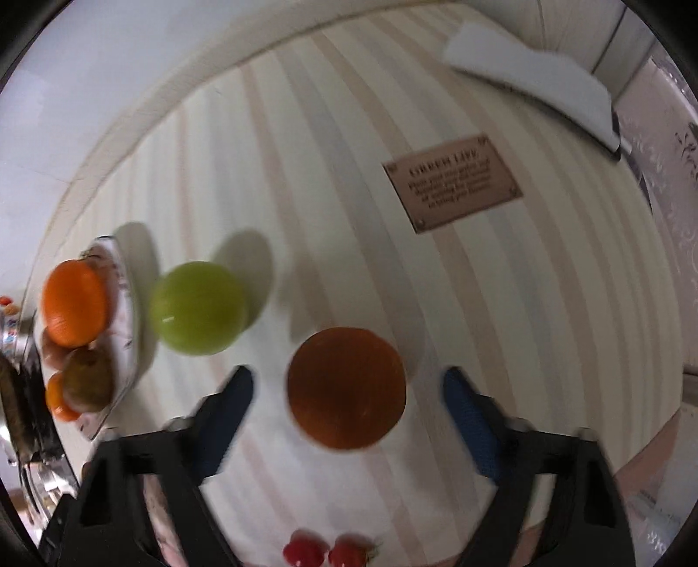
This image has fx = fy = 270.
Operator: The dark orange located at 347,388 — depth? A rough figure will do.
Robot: 4 in from the camera.
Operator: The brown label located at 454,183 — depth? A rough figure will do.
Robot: 5 in from the camera.
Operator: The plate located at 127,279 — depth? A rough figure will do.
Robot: 6 in from the camera.
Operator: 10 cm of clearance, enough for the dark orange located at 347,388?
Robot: yes
